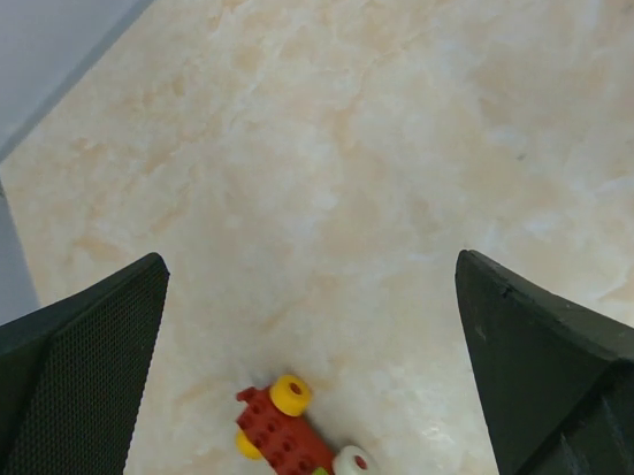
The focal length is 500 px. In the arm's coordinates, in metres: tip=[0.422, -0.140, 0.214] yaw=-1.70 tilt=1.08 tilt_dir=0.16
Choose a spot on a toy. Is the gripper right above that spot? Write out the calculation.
Toy: pixel (276, 439)
Where the gripper would land: (453, 266)
Offset right in the image: about -0.117 m
Offset up in the image: about -0.117 m
Image right, in the arm's axes = (cos(yaw), sin(yaw)) = (cos(-1.70), sin(-1.70)) = (-0.129, -0.992)
Image up, in the arm's axes = (-sin(yaw), cos(yaw)) = (0.992, -0.129)
Move = offset right * image right + offset up * image up = -0.117 * (-0.129, -0.992) + (-0.117) * (0.992, -0.129) = (-0.101, 0.131) m
Goal = tip + move = (0.422, -0.140) + (-0.101, 0.131) = (0.321, -0.009) m
Length of the move = sqrt((-0.101)^2 + 0.131^2) = 0.165 m
Lined up (within 0.02 m)? 0.165 >= 0.02, so no
